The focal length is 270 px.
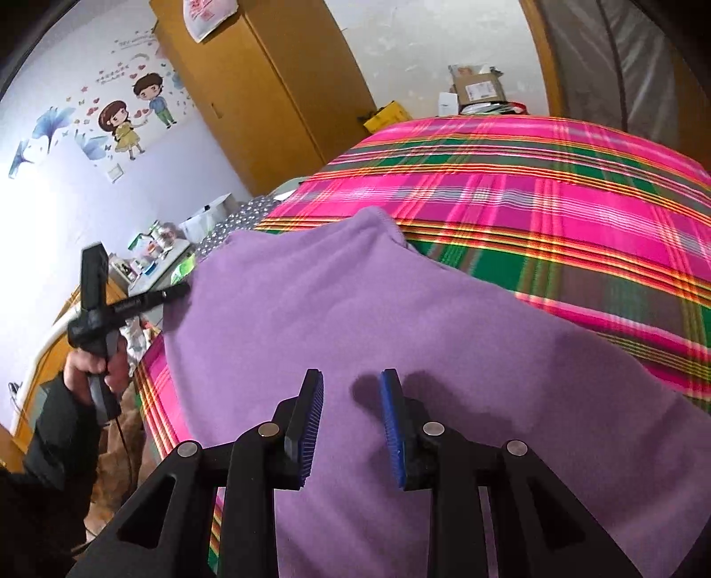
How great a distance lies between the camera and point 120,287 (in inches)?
43.16

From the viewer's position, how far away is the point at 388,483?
0.109 meters

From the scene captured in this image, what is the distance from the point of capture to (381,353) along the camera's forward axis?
15.3 cm

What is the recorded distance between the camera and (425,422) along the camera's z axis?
8.3 centimetres

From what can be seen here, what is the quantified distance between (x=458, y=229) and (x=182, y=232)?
157.5cm

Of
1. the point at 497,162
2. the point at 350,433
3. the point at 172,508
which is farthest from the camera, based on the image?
the point at 497,162

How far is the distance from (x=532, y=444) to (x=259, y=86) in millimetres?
1358

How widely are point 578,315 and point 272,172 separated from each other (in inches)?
57.27

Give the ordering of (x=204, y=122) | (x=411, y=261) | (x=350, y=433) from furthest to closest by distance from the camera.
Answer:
1. (x=204, y=122)
2. (x=411, y=261)
3. (x=350, y=433)

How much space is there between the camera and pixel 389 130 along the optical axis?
1.691ft

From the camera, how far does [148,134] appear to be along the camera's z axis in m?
1.033

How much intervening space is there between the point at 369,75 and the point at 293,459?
167.8cm

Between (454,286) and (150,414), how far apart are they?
0.312 m

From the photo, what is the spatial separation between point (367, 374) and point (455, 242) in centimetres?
12.9

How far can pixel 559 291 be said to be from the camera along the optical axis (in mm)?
141

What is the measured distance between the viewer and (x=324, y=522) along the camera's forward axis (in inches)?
4.08

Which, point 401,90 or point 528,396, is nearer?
point 528,396

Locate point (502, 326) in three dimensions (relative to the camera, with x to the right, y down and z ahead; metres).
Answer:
(0.075, 0.010, 0.125)

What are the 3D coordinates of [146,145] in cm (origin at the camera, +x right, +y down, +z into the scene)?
(-122.8, -94.3, 105.6)

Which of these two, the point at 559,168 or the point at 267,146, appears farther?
the point at 267,146

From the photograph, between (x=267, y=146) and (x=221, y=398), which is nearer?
(x=221, y=398)

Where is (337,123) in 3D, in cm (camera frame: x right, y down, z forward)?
(-8.1, -88.0, 111.5)

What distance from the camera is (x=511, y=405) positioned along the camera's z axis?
0.344 ft
